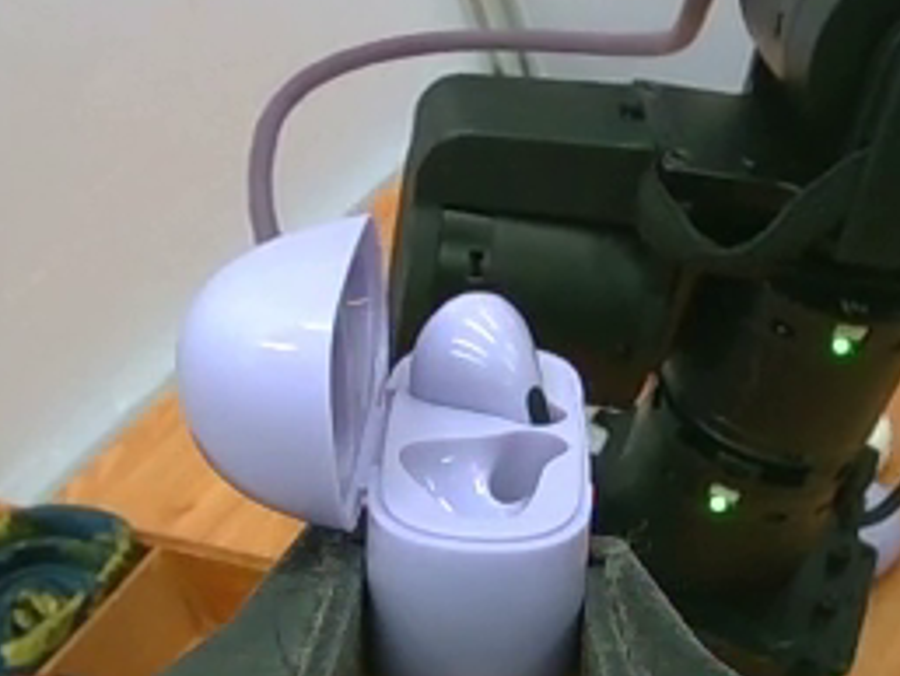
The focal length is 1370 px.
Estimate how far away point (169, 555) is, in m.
0.566
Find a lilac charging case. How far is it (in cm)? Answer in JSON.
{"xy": [306, 422], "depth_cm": 11.6}
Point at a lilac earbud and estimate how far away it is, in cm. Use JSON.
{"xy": [471, 355], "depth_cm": 13.7}
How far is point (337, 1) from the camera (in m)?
0.891
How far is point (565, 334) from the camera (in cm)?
29.9
